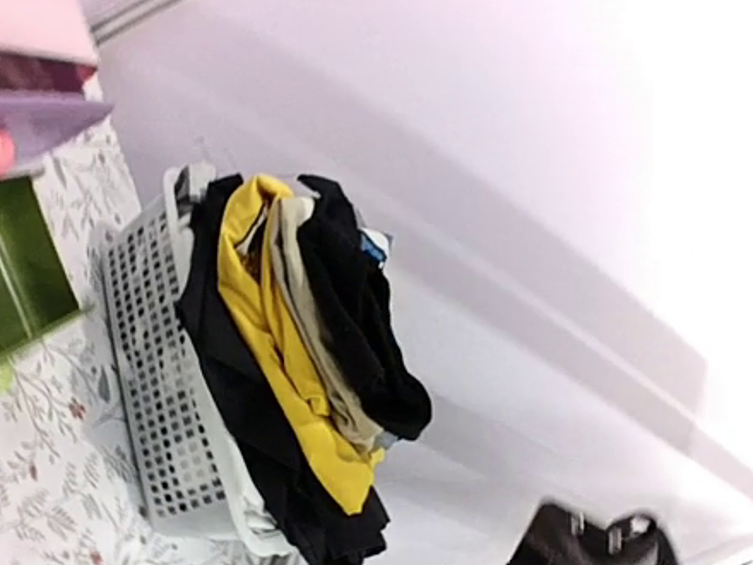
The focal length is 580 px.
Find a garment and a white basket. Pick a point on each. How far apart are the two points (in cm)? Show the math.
Garment: pixel (351, 291), depth ≈ 39.1 cm
White basket: pixel (199, 488), depth ≈ 42.4 cm
Offset in the image plane ≈ 18.6 cm
Depth offset = 42.4 - 39.1 = 3.3 cm
Total distance = √(offset in the image plane² + depth offset²) = √(18.6² + 3.3²) = 18.9 cm
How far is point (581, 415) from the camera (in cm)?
73.6
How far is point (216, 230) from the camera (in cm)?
44.1
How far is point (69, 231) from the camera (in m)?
0.472
